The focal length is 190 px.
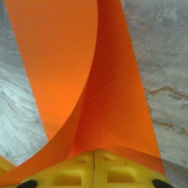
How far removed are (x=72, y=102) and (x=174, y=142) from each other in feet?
0.22

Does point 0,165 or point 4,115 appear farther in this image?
point 4,115

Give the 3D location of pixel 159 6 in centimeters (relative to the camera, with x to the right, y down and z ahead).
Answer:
(2.3, -3.1, 6.6)

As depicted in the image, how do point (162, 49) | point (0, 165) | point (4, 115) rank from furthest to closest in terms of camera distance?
point (4, 115) → point (0, 165) → point (162, 49)

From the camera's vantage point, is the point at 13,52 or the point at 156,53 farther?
the point at 13,52

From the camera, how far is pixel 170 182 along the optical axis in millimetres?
92

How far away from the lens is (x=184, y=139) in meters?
0.08

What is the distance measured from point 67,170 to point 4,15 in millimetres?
141

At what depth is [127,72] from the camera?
8.3cm

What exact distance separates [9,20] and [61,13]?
0.241 feet

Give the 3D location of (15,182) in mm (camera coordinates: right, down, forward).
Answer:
(-37, 42, 88)

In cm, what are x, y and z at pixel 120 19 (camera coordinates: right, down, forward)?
(1.1, -3.1, 7.7)

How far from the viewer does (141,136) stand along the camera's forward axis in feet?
0.30

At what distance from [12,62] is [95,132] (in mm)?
115

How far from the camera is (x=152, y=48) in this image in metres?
0.07

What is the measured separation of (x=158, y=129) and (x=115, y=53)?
4.0 centimetres

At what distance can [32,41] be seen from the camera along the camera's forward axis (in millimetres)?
132

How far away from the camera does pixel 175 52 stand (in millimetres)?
68

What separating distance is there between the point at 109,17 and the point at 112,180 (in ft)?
0.22

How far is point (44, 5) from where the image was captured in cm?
10.7

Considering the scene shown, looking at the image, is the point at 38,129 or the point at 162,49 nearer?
the point at 162,49

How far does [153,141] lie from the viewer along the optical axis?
8.9 centimetres

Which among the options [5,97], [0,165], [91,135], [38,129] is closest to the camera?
[0,165]
